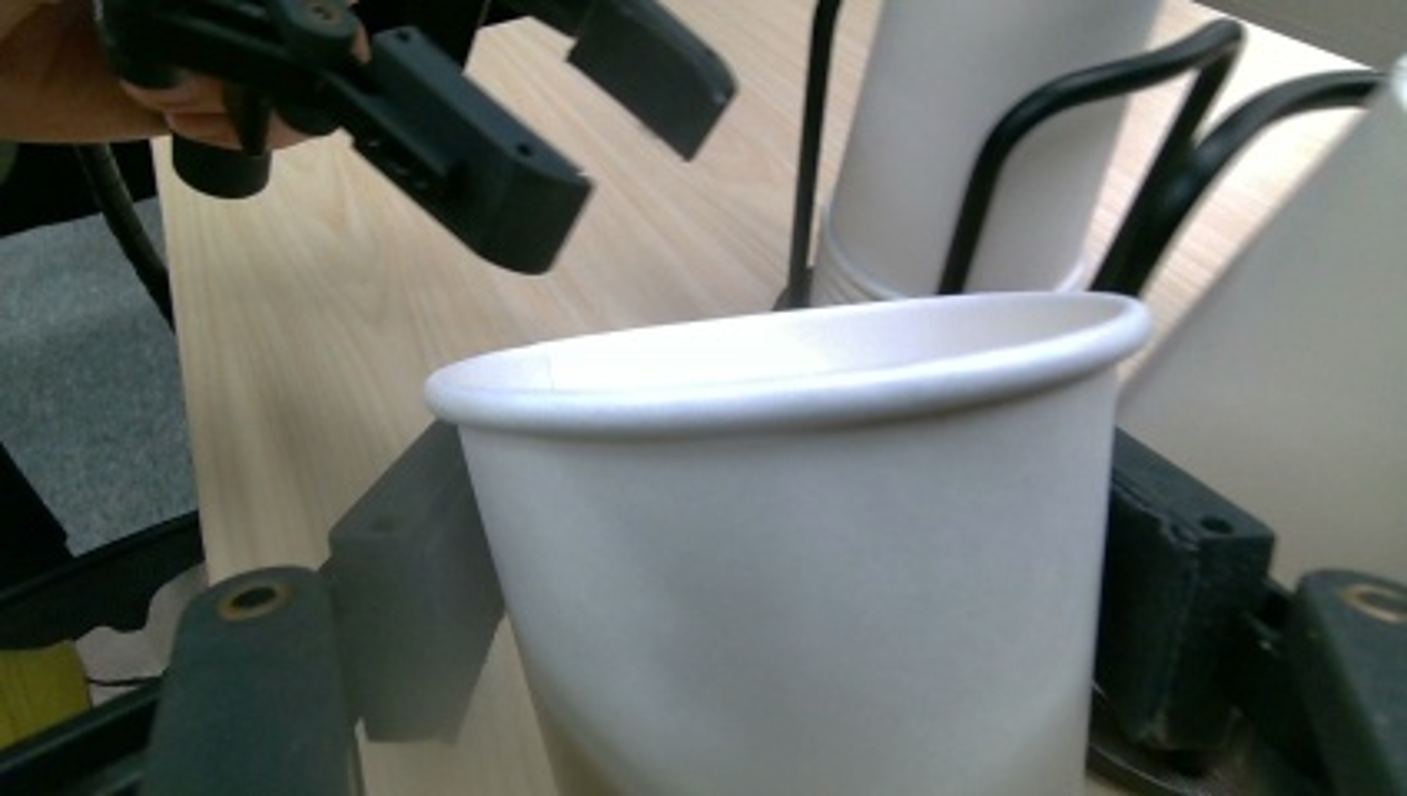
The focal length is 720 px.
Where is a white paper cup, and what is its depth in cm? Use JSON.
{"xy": [794, 489], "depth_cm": 5.0}
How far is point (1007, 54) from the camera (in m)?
0.14
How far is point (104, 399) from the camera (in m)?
1.15
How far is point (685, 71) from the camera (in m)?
0.16
